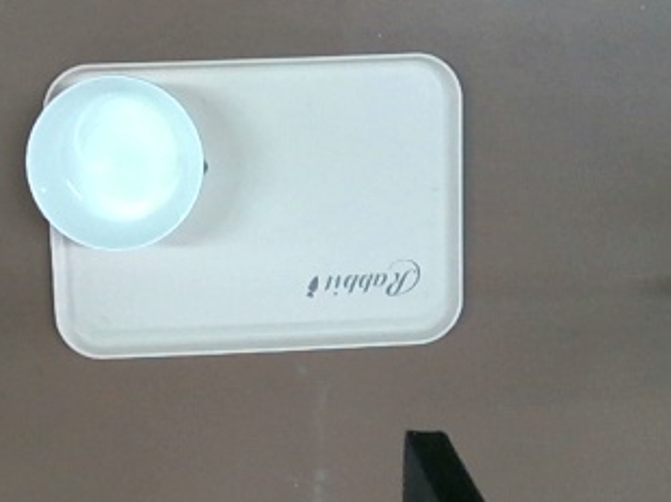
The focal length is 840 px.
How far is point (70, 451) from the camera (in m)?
0.640
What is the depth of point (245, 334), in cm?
63.4
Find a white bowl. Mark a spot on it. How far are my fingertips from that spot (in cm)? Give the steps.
Where the fingertips would meet: pixel (159, 449), depth: about 16.4 cm
White bowl: pixel (115, 161), depth: about 59.8 cm
Ahead = object depth - fingertip depth = 59.8 - 16.4 = 43.4 cm
Right of the fingertips: about -5.8 cm
Down from the fingertips: about -4.2 cm
Distance = sqrt(ahead^2 + right^2 + down^2) = sqrt(43.4^2 + (-5.8)^2 + (-4.2)^2) = 44.0 cm
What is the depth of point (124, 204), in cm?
60.1
